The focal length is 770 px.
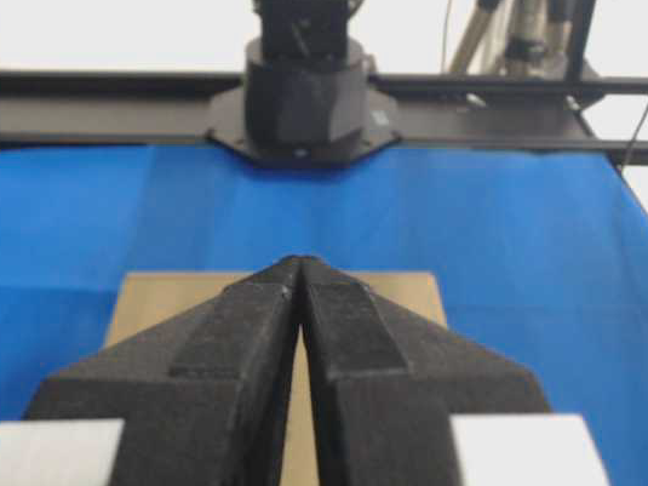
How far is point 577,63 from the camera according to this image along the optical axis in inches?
41.01

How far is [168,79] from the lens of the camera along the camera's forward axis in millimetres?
995

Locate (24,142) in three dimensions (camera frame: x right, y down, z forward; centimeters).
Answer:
(-33.1, -11.1, 84.9)

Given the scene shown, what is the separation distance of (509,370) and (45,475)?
0.195 ft

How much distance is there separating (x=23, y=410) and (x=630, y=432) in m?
0.071

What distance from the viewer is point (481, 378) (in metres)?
0.105

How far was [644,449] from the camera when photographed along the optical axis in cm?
8.9

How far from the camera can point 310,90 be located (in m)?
0.782

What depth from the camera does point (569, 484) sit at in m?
0.093

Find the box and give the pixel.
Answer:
[403, 296]

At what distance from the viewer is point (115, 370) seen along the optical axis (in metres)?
0.112

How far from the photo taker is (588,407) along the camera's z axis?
0.295ft

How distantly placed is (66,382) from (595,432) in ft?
0.213

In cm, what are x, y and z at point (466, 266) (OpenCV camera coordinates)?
(12.2, 2.0, 65.8)

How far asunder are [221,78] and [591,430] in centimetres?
95.3
